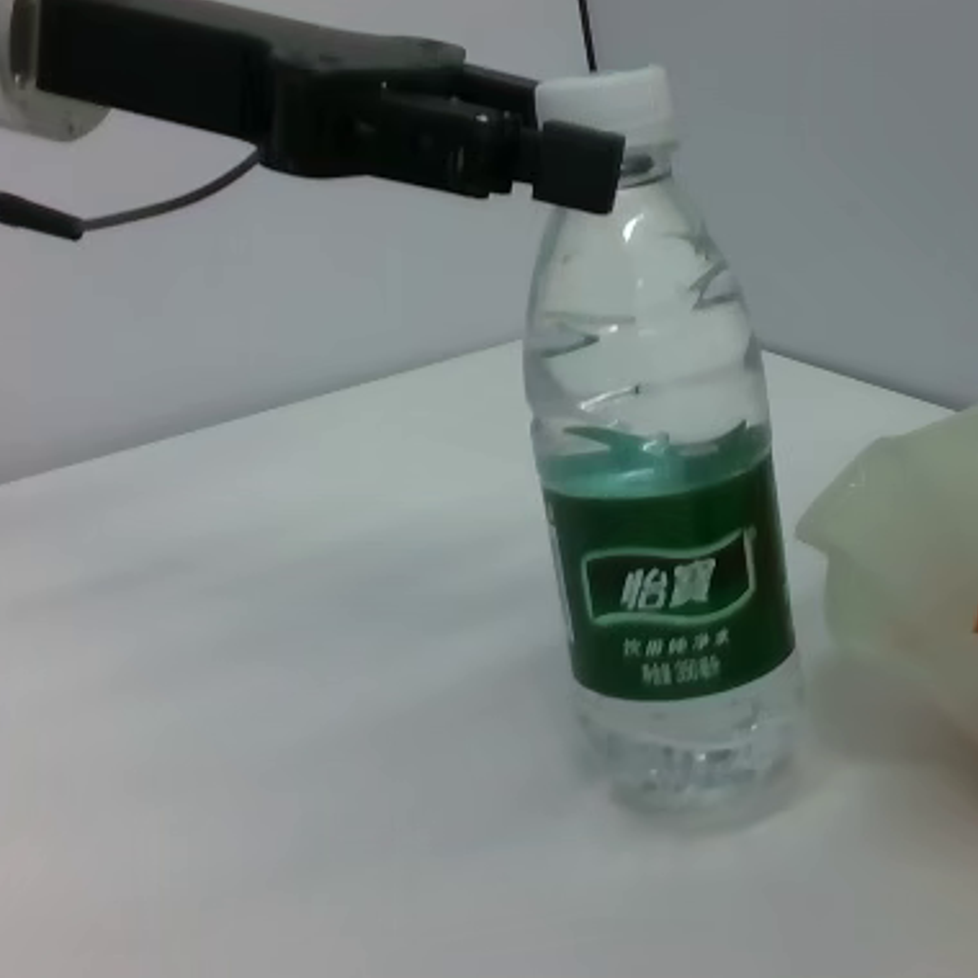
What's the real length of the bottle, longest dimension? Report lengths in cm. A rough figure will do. approx. 18 cm
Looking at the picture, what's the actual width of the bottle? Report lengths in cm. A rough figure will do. approx. 6 cm
